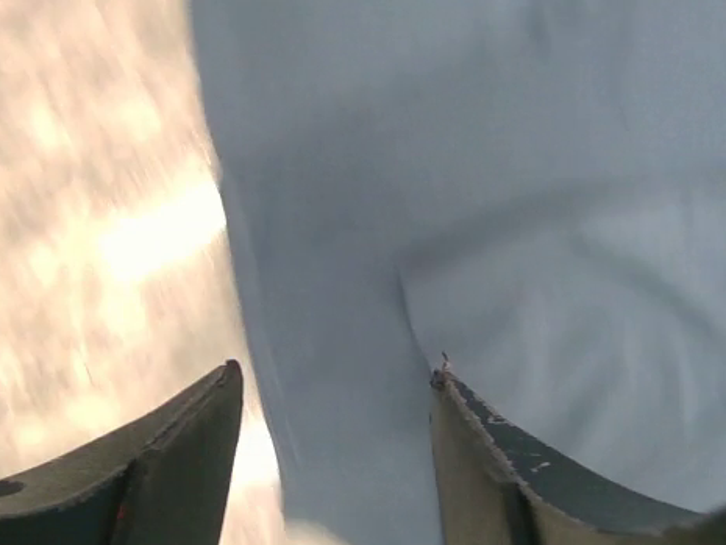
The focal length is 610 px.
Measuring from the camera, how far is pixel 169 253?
28.1 cm

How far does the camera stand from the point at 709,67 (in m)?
0.31

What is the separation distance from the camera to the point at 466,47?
0.950 feet

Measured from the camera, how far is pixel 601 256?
31.1 cm

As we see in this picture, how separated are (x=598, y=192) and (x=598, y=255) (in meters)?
0.03

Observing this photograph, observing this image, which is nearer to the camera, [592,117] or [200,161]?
[200,161]

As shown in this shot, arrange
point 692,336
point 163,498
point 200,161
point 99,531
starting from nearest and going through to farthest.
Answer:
point 99,531, point 163,498, point 200,161, point 692,336

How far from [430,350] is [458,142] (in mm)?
101

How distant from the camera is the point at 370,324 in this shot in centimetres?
29.8

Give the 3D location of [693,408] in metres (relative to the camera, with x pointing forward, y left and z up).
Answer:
(0.330, -0.181, -0.074)

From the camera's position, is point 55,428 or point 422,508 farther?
point 422,508

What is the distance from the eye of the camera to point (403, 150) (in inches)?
11.45

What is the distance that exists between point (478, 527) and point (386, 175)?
0.22 meters

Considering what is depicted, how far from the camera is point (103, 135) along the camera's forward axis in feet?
0.89

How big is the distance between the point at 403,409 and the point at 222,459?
0.18 metres

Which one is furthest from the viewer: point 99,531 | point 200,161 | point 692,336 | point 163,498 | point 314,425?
point 692,336

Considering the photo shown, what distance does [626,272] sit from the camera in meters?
0.31

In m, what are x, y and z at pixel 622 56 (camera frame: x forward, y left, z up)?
(0.301, -0.125, 0.104)

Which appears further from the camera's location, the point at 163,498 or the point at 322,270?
the point at 322,270

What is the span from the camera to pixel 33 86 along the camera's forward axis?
0.27 m

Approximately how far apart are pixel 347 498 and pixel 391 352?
0.08 metres

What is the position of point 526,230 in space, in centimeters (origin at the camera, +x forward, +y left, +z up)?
(30.4, -8.1, 2.0)

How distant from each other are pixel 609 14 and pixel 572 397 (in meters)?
0.19
